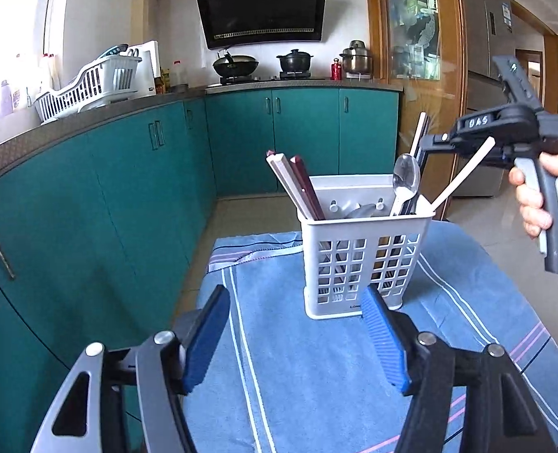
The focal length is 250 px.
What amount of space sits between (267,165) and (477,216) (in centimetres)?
159.9

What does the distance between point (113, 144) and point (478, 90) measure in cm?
214.8

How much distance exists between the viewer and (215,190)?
1727mm

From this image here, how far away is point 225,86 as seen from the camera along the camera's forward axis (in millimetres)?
1387

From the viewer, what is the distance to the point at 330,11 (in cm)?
151.9

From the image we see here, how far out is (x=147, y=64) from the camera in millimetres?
796

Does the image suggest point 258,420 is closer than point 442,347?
No

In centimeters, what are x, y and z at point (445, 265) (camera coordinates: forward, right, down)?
(37.5, 29.4, 7.0)

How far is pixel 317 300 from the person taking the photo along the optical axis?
0.31m

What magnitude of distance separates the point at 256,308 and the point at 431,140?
321 millimetres

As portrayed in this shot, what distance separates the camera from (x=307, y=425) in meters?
0.20

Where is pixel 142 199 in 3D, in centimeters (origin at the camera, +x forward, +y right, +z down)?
(75.1, -45.5, -8.6)

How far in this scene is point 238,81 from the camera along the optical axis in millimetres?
1552

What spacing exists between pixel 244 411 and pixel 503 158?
419mm

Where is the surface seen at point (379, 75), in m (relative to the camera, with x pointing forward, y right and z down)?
(1.712, 0.819, -1.260)

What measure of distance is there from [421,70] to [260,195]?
1410mm

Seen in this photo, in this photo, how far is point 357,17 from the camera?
1537 mm

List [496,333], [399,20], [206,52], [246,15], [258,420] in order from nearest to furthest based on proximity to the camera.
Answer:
[258,420] < [496,333] < [399,20] < [246,15] < [206,52]

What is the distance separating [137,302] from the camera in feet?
2.18

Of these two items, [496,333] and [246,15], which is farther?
[246,15]

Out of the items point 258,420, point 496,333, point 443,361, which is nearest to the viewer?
point 443,361

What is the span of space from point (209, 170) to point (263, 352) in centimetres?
146.5

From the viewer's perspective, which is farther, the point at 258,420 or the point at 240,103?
the point at 240,103
